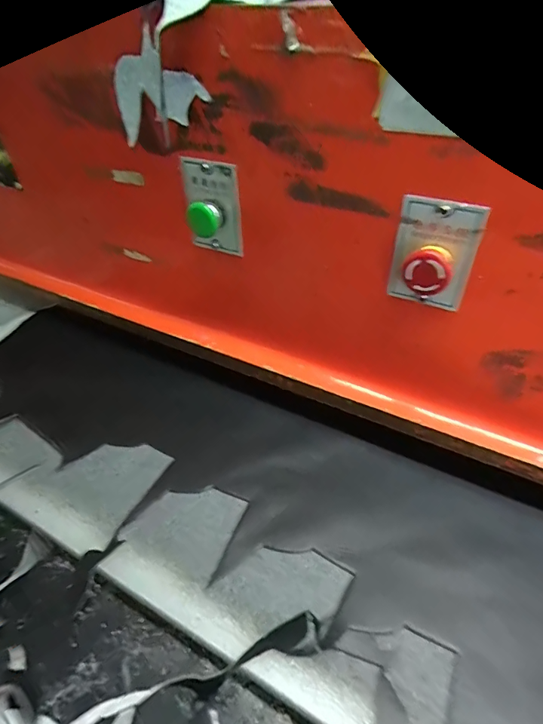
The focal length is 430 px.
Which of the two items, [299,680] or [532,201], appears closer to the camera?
[532,201]

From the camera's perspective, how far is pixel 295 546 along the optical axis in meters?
0.417

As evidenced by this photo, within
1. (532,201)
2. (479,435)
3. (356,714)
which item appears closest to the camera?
(532,201)

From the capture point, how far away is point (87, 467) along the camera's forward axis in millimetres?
485

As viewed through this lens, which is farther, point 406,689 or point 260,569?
point 260,569

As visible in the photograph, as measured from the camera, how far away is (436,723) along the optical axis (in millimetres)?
318

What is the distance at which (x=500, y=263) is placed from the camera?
32.0 cm

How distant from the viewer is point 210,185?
401 millimetres

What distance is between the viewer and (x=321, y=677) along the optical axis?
0.338m

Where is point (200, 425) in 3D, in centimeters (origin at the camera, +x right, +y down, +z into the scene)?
(-8.7, 7.8, 52.1)

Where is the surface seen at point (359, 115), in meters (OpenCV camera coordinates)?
(0.062, -0.175, 0.303)

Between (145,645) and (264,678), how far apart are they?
12.2cm

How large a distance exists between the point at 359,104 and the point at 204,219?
169 mm

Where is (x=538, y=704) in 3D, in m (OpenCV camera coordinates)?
(0.203, 0.260, 0.324)

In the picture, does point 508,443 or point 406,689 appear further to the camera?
point 508,443

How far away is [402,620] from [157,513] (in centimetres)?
25.2

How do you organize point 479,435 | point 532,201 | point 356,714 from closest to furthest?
point 532,201 → point 356,714 → point 479,435

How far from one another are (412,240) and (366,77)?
12.0 cm

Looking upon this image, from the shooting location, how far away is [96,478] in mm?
475

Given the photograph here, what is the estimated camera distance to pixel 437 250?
0.328 metres

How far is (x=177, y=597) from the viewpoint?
389mm

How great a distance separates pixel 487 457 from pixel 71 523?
422 mm

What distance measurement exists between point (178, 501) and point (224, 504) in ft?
0.162
